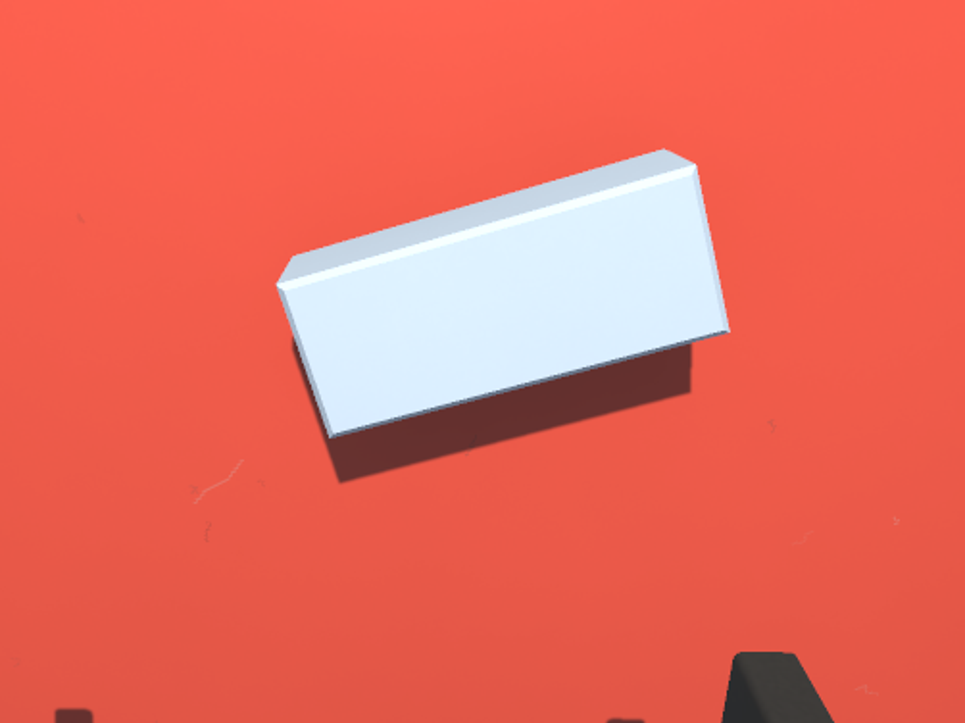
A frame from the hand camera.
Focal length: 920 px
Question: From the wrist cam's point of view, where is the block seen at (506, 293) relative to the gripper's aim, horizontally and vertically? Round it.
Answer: 3 cm right, 3 cm up

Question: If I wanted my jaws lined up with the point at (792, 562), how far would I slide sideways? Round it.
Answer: 9 cm right

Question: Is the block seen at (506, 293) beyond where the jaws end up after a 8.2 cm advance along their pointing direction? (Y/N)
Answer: N

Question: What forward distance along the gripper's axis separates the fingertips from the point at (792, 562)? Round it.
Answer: 7 cm

